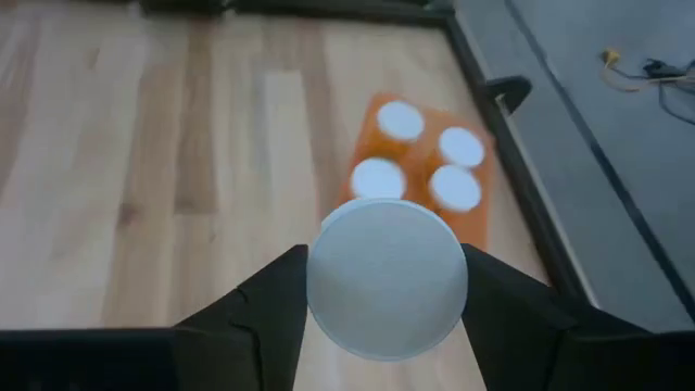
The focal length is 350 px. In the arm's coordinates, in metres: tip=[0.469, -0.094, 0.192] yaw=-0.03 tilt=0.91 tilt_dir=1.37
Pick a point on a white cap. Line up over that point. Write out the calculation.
White cap: at (327, 285)
Where the gripper would land: (381, 256)
Offset right in the picture: about -0.018 m
Offset up in the picture: about -0.012 m
Picture right, in the arm's axes = (cos(yaw), sin(yaw)) = (cos(-0.03), sin(-0.03)) = (1.000, -0.030)
Picture up, in the arm's axes = (-sin(yaw), cos(yaw)) = (0.030, 1.000)
Move = offset right * picture right + offset up * picture up = -0.018 * (1.000, -0.030) + (-0.012) * (0.030, 1.000) = (-0.018, -0.011) m
New position = tip + move = (0.469, -0.094) + (-0.018, -0.011) = (0.451, -0.105) m
Length of the move = sqrt((-0.018)^2 + (-0.011)^2) = 0.021 m
Lined up before the move (within 0.02 m)? 0.021 >= 0.02, so no
